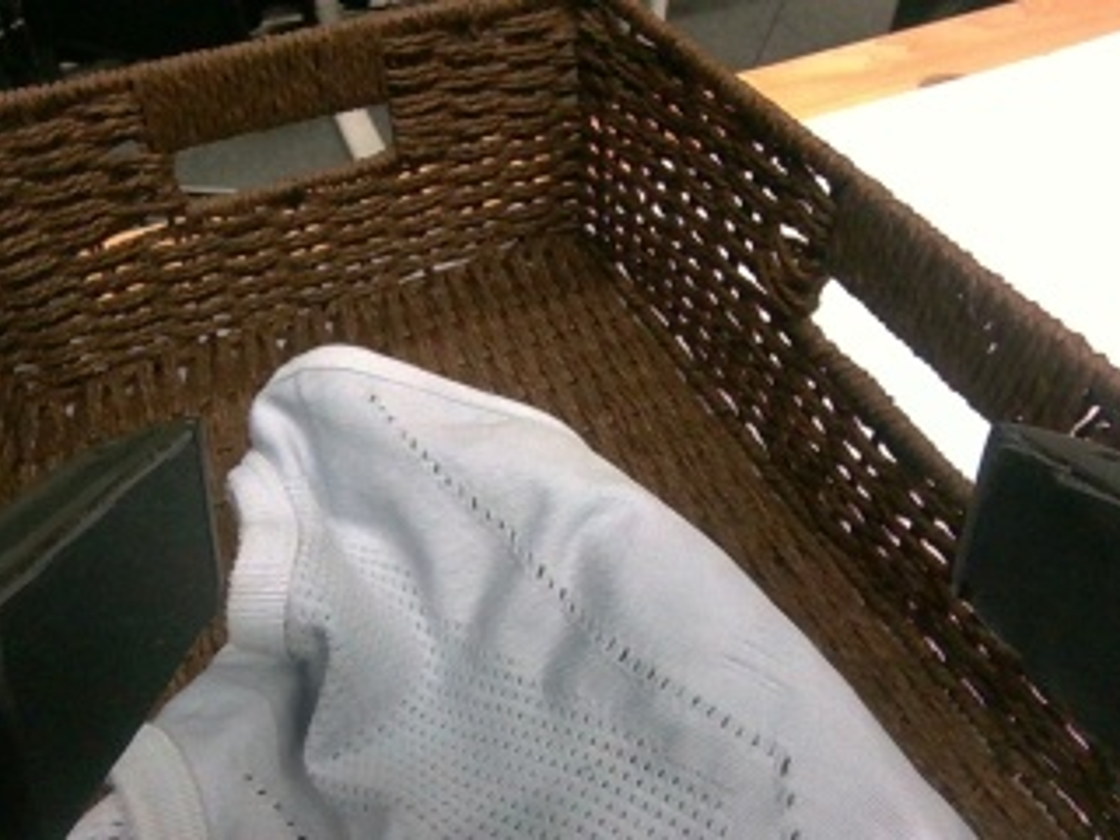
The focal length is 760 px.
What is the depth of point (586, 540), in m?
0.195
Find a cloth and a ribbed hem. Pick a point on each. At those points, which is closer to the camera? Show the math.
Cloth: pixel (512, 670), depth ~ 19.0 cm
Ribbed hem: pixel (260, 491), depth ~ 21.3 cm
Comparison: 19.0 < 21.3
Closer to the camera: cloth
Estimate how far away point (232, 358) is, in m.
0.317
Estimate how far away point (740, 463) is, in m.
0.279
